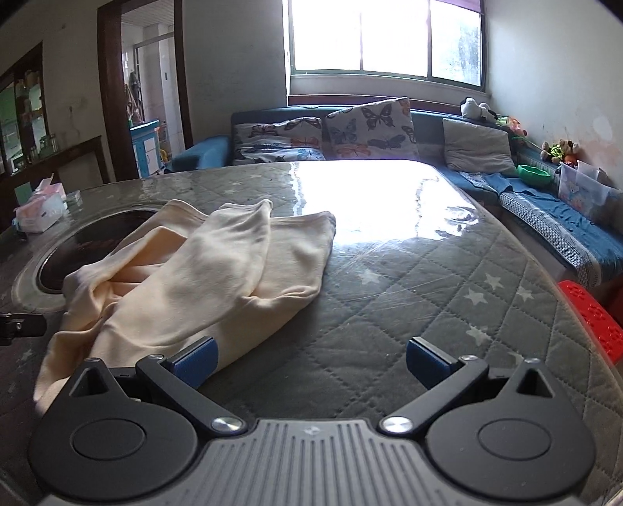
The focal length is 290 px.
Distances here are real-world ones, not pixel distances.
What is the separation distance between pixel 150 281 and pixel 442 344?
0.770 ft

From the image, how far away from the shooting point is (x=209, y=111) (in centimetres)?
195.2

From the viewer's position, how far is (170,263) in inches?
9.92

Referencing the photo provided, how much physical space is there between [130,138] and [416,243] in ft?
9.299

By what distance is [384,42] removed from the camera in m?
2.243

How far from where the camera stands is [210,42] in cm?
166.1

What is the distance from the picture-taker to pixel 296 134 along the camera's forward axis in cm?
184.3

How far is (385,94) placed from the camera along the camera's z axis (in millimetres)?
2421

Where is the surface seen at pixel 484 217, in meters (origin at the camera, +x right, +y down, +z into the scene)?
(0.255, -0.056, 0.373)

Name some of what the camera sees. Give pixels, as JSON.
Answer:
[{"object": "red plastic stool", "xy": [594, 315]}]

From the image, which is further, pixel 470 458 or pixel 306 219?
pixel 306 219

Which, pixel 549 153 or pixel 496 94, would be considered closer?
pixel 549 153

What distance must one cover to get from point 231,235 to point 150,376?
254mm

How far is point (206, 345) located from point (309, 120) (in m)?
1.980

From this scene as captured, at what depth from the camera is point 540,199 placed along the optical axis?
1.311m

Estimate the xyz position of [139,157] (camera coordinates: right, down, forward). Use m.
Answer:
(-1.927, -1.105, 2.749)

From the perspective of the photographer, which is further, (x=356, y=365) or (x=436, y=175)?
(x=436, y=175)

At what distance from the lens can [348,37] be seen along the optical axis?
7.334ft
